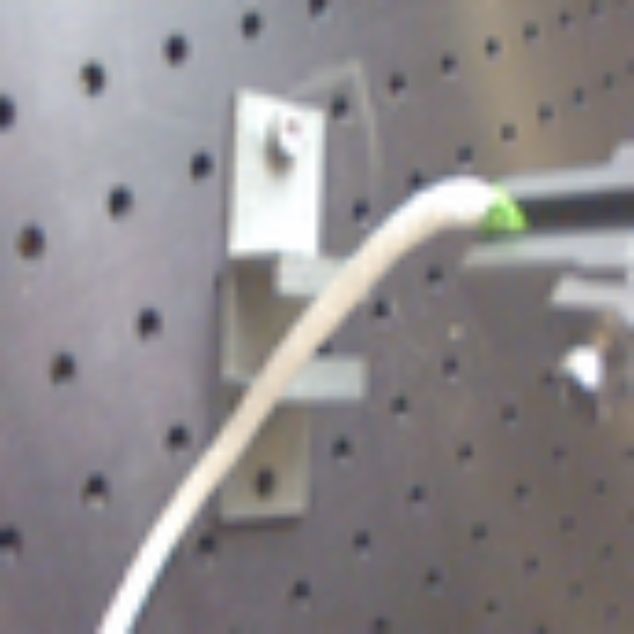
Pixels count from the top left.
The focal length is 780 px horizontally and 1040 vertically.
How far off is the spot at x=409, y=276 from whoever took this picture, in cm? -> 25.4 centimetres
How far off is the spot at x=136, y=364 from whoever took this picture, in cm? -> 19.8 centimetres
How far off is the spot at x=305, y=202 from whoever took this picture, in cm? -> 22.5 centimetres
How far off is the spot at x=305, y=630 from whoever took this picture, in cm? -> 23.2 centimetres
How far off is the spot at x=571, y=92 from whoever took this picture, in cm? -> 30.5 centimetres
